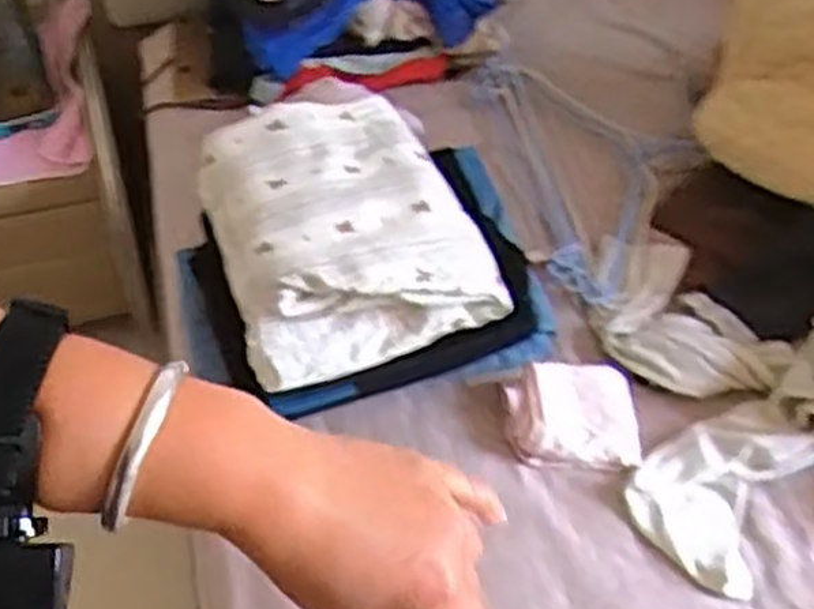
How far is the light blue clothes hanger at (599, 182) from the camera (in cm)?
106.8
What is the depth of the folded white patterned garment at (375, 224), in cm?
90.6
